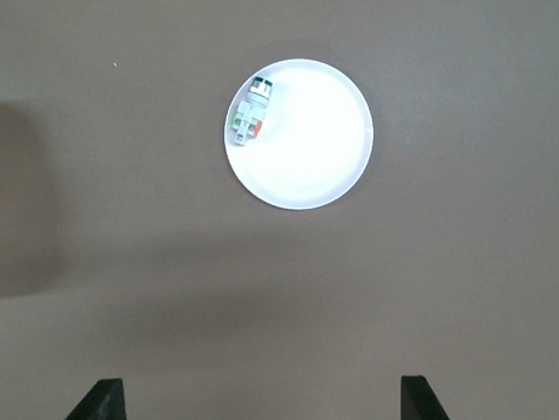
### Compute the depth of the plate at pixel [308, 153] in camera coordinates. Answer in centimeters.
That's 59.8 centimeters.

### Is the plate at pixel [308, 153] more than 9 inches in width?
Nope.

